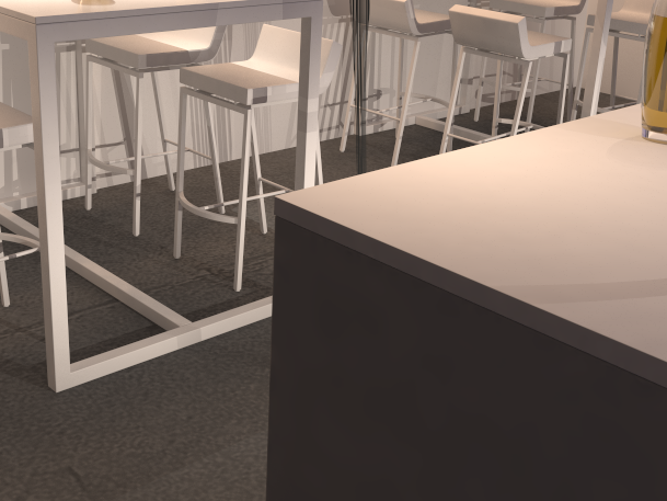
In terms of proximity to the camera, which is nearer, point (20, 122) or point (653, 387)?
point (653, 387)

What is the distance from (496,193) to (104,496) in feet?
5.02

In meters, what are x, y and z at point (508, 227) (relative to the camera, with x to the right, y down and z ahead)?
(0.21, -0.03, 1.17)

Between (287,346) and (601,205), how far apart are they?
1.47 feet

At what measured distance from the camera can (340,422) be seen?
1.24 metres

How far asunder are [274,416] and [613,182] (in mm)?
572

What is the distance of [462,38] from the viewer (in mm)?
4522

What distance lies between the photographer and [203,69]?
3.53 m

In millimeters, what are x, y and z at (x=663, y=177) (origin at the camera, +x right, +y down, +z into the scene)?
(471, -105, 1395)

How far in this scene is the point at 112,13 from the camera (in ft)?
8.43

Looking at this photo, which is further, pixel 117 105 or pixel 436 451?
pixel 117 105

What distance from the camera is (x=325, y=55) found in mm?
3497

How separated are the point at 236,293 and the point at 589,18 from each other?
2.87 meters

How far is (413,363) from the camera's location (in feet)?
3.67

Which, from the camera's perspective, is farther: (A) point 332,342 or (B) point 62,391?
(B) point 62,391

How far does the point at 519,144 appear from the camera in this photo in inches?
59.7

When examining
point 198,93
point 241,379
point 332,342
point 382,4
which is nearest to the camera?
point 332,342

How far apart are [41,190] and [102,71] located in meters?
1.83

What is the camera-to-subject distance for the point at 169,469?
2.53 meters

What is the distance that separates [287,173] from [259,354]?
1871 mm

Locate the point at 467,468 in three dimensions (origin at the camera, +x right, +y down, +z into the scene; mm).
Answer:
(149, 243, 1095)

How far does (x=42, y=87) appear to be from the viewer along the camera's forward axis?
2.49 meters

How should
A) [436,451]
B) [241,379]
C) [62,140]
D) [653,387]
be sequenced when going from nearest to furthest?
1. [653,387]
2. [436,451]
3. [241,379]
4. [62,140]
